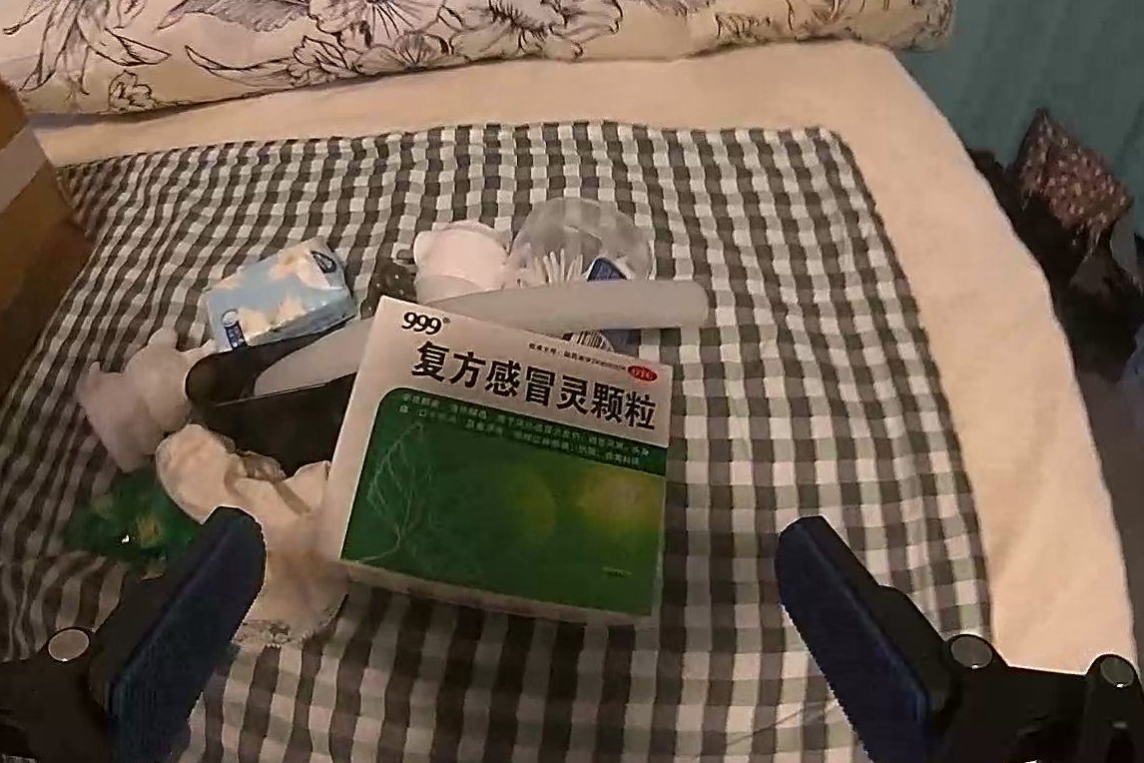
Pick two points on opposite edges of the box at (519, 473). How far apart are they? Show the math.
Physical size ≈ 8.9 cm
Edges: (341, 430), (664, 509)
Size in pixels = √((664 - 341)² + (509 - 430)²) = 333 px
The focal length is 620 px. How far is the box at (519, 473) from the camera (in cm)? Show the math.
Distance = focal length × physical size / size in pixels = 620 × 8.9 / 333 = 16.6 cm
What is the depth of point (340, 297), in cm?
29.5
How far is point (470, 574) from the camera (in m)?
0.144
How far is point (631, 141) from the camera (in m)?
0.361
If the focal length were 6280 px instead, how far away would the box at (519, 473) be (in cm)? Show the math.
Distance = focal length × physical size / size in pixels = 6280 × 8.9 / 333 = 167.8 cm
